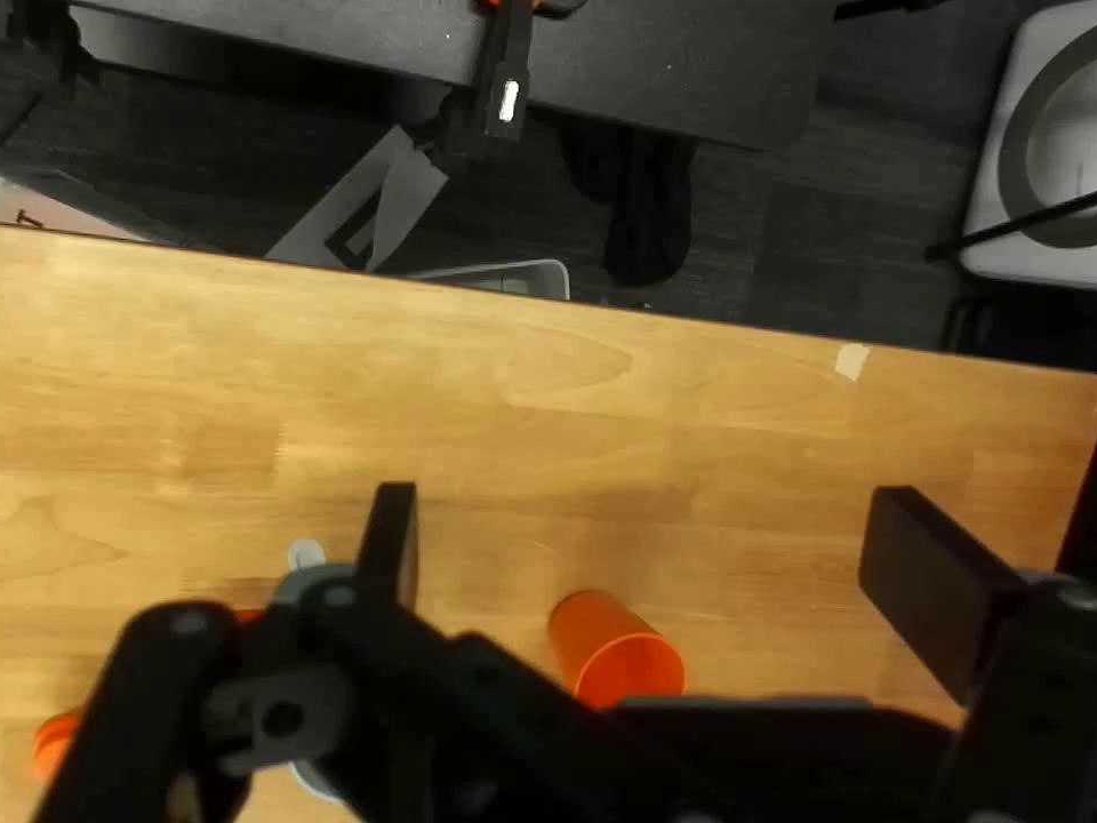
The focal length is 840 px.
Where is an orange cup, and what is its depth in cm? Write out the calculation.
Position in the image: (640, 670)
Endpoints: (556, 656), (662, 637)
Size in the image = √((662 − 556)² + (656 − 637)²) = 108 px
Real size ≈ 7.1 cm
Distance from the camera = focal length × real size / size in the image = 840 × 7.1 / 108 = 55.2 cm
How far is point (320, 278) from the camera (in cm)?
50.3
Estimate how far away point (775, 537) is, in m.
0.633
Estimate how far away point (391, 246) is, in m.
1.237
